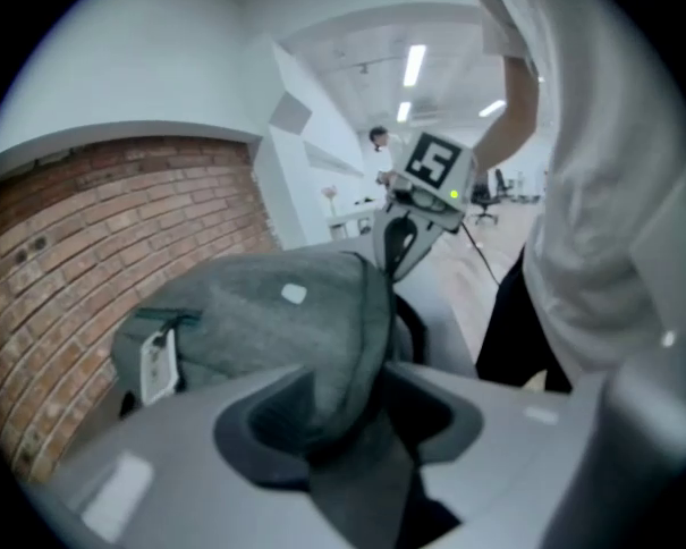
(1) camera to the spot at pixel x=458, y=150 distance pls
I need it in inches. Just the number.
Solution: 5.2
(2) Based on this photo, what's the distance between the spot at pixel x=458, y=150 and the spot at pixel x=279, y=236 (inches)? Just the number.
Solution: 43.5
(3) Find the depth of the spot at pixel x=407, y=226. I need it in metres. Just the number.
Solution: 0.220
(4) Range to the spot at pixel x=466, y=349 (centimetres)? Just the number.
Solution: 16.9
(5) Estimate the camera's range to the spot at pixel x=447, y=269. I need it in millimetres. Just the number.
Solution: 1649
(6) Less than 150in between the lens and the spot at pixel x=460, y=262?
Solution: Yep.
